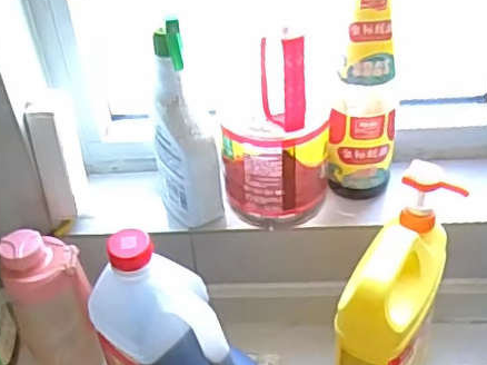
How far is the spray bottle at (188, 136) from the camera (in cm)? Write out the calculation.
Opposite edges: (166, 18), (199, 227)
Real span ≈ 20.7 cm
Apparent span = √((199 - 166)² + (227 - 18)²) = 212 px
Focal length ≈ 650 px
Depth = focal length × real span / apparent span = 650 × 20.7 / 212 = 63.5 cm
